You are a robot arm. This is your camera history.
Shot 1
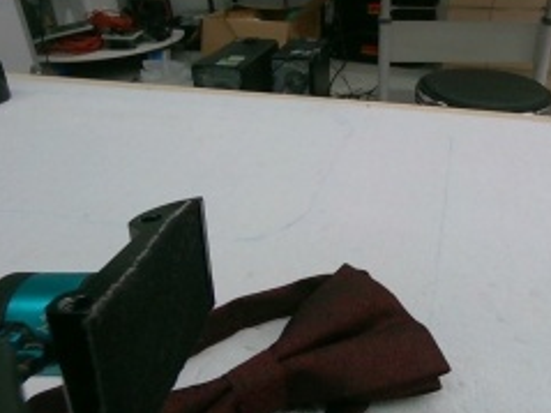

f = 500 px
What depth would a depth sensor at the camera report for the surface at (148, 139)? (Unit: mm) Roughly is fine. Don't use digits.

Three hundred seventy-two millimetres

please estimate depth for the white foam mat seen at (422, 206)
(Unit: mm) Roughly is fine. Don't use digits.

Two hundred sixty-five millimetres

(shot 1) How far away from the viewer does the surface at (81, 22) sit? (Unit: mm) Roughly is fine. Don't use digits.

Three thousand forty-three millimetres

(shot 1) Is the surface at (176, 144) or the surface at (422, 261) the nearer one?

The surface at (422, 261)

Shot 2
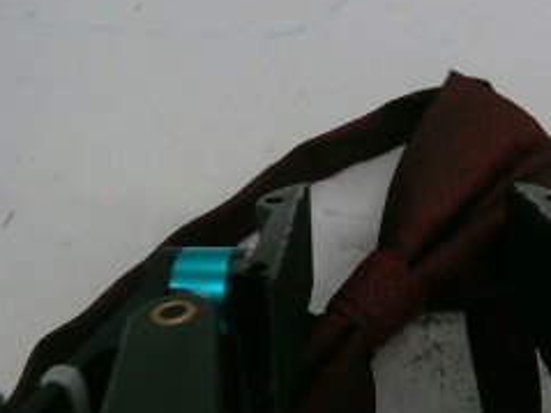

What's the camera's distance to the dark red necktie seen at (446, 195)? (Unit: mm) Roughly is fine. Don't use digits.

Ninety-three millimetres

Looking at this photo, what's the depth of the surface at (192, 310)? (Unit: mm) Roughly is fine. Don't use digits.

Sixty-four millimetres

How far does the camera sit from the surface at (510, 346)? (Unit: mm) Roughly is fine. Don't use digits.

Ninety-one millimetres

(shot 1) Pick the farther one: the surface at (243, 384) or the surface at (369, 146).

The surface at (369, 146)

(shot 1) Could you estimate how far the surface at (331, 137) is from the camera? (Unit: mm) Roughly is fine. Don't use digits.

Three hundred fifty-five millimetres

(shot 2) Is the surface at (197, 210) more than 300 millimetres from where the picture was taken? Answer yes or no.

No

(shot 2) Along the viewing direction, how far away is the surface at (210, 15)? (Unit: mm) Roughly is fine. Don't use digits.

One hundred eighty millimetres

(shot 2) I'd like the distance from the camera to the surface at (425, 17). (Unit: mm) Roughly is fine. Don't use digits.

One hundred sixty-three millimetres

